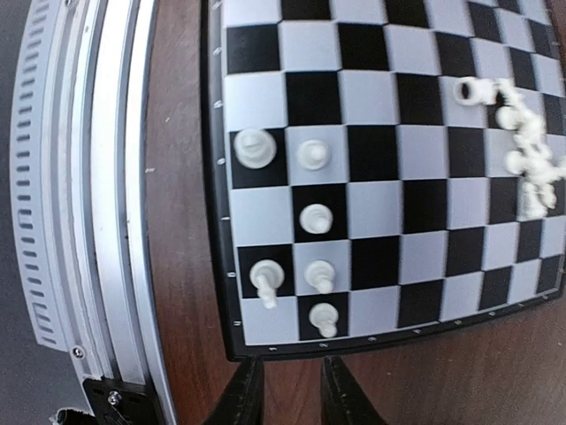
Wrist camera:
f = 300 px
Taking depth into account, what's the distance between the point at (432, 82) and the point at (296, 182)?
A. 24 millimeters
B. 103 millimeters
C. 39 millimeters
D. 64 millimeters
B
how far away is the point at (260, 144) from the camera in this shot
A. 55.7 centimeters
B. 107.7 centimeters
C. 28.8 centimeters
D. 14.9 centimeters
D
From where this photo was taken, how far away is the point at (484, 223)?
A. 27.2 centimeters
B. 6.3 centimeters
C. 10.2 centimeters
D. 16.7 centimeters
D
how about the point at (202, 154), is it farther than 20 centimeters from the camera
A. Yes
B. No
B
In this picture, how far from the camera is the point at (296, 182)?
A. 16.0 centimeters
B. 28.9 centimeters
A
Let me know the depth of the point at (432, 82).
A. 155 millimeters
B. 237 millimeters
A
